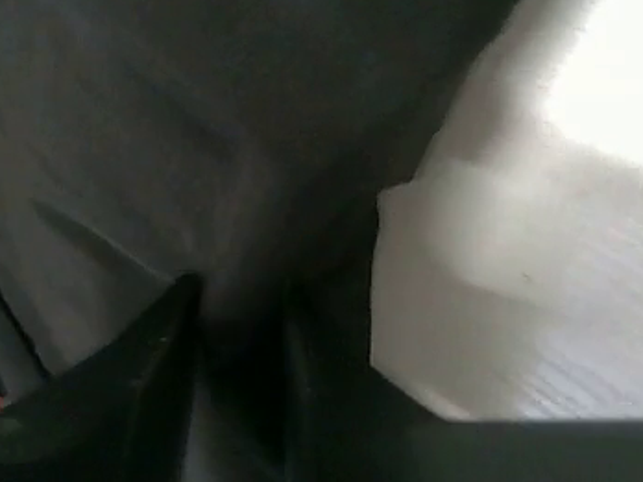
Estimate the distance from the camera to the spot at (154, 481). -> Its depth is about 101 mm.
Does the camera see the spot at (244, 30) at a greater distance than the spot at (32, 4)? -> No
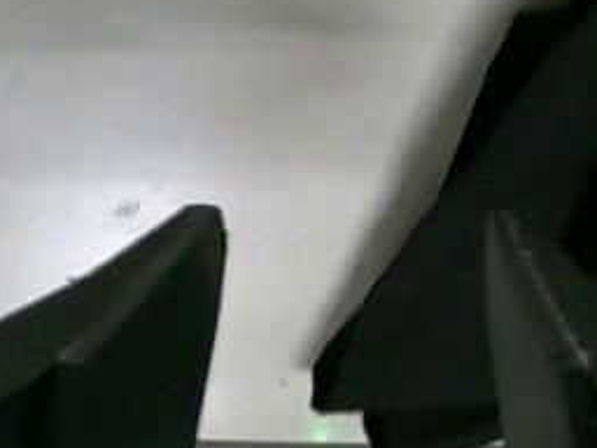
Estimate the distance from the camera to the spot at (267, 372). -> Its depth is about 299 mm.
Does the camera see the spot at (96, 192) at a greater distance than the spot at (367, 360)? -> No
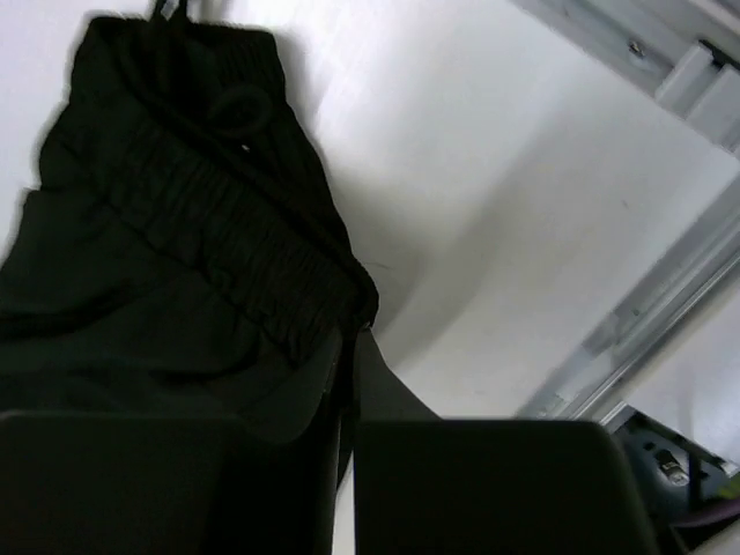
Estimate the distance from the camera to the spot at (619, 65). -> Its depth is about 200 mm.
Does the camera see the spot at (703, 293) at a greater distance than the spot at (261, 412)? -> Yes
